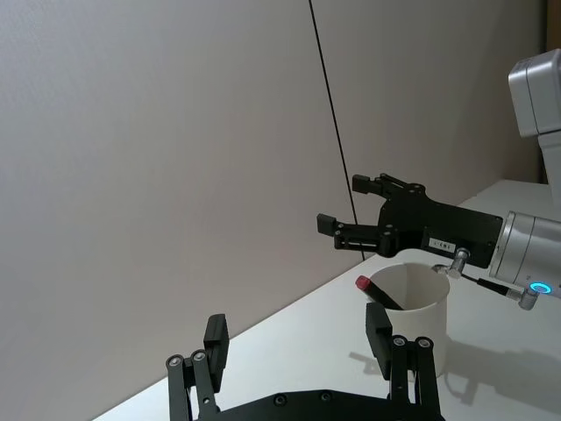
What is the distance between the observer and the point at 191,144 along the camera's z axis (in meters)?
0.462

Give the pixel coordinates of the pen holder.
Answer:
(422, 309)

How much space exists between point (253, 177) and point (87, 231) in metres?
0.230

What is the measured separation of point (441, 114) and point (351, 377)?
1.730 ft

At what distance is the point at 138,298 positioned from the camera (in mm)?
462

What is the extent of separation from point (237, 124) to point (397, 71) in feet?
1.052

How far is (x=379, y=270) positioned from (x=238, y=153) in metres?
0.251

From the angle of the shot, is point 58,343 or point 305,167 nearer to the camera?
point 58,343

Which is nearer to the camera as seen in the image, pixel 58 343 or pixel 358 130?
pixel 58 343

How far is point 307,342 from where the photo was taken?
49.2 cm

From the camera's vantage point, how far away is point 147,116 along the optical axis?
16.90 inches

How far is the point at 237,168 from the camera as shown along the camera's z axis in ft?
1.640

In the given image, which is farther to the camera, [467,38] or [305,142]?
[467,38]

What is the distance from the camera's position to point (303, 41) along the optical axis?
1.687ft

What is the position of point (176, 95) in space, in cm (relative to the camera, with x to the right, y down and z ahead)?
(-13.5, -14.1, 44.1)

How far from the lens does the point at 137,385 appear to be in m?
0.481

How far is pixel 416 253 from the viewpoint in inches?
25.15

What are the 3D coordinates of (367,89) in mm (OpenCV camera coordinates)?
(146, -197, 587)
